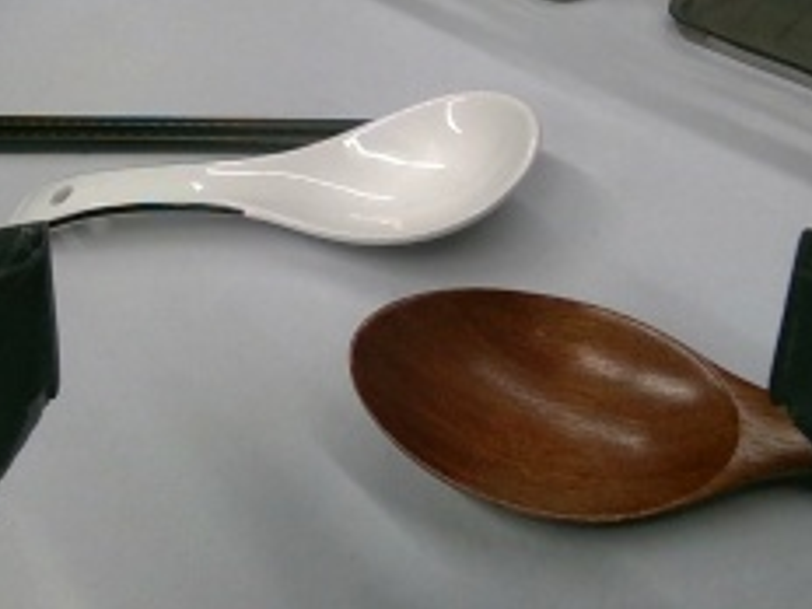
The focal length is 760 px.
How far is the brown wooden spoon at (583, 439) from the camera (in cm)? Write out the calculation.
Physical span ≈ 3.7 cm
Edges: (568, 518), (609, 312)
Span in pixels = √((609 − 568)² + (518 − 312)²) = 210 px
Depth = focal length × physical span / span in pixels = 760 × 3.7 / 210 = 13.4 cm
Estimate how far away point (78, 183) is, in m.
0.19
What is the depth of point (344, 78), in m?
0.22
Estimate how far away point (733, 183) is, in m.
0.17
